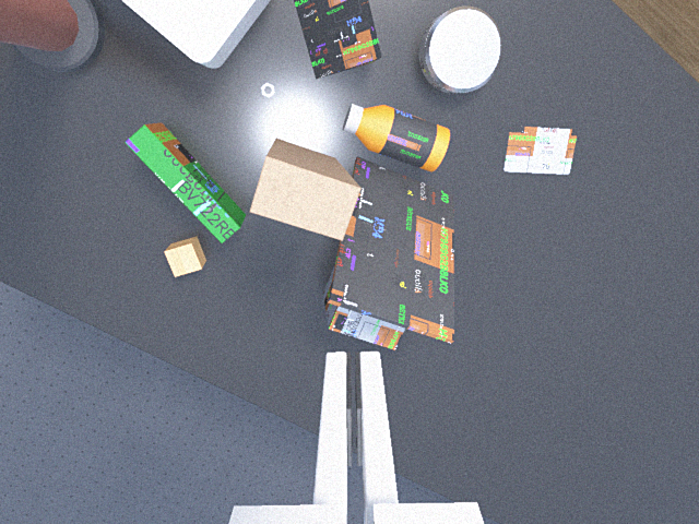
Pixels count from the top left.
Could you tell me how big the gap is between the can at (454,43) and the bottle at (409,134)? around 37 millimetres
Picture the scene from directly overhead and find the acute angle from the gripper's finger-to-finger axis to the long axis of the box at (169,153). around 52°
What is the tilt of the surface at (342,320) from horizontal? around 0°
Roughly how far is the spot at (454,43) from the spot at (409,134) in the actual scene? around 105 millimetres
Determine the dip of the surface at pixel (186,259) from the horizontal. around 0°
